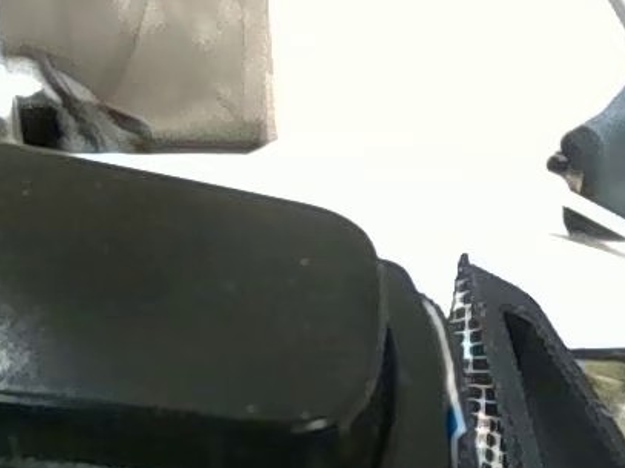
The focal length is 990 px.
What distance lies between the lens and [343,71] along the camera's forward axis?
66.7 cm

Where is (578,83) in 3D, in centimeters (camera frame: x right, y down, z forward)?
(17.0, -9.3, 65.7)

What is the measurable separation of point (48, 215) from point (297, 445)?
0.092 ft

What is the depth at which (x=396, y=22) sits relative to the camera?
0.712 m

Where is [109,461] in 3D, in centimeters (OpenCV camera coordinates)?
(-1.2, 1.4, 5.8)

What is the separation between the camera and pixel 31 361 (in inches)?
2.34

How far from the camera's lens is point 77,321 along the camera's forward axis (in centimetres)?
6.4

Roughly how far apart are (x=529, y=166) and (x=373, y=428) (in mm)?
547

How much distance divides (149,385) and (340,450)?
0.012 m

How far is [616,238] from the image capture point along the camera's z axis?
519 millimetres

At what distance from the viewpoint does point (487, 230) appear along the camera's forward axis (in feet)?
1.789

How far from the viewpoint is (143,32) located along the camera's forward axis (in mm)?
1712

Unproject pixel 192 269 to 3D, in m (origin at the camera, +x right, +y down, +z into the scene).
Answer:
(-0.009, 0.003, 0.072)

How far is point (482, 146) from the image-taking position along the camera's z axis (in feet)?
1.992

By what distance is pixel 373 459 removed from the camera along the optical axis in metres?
0.065
